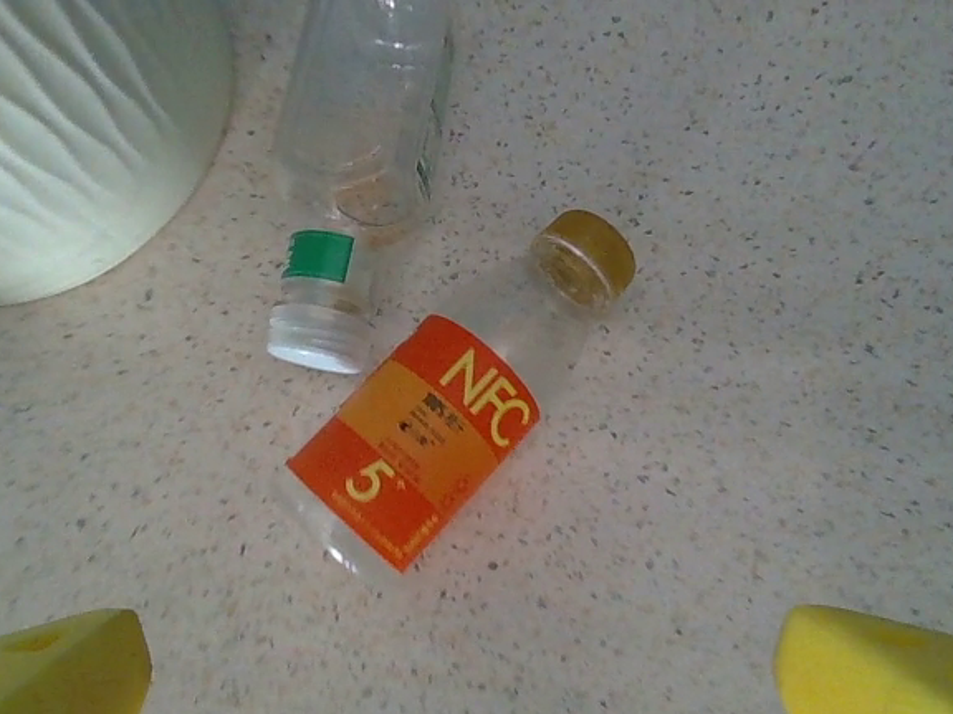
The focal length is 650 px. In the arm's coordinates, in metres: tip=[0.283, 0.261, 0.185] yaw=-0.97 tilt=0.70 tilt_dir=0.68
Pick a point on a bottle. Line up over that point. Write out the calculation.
Bottle: pixel (361, 119)
Spot straight below the gripper: (486, 591)
Error right in the image: about -0.043 m
Error up in the image: about 0.175 m
Image right, in the arm's axes = (cos(yaw), sin(yaw)) = (cos(-0.97), sin(-0.97)) = (0.565, -0.825)
Image up, in the arm's axes = (-sin(yaw), cos(yaw)) = (0.825, 0.565)
Move = error right * image right + error up * image up = -0.043 * (0.565, -0.825) + 0.175 * (0.825, 0.565) = (0.120, 0.134) m
Target = tip + move = (0.283, 0.261) + (0.120, 0.134) = (0.403, 0.395) m
Length of the move = sqrt(0.120^2 + 0.134^2) = 0.180 m
Already lined up (within 0.02 m)? 0.180 >= 0.02, so no
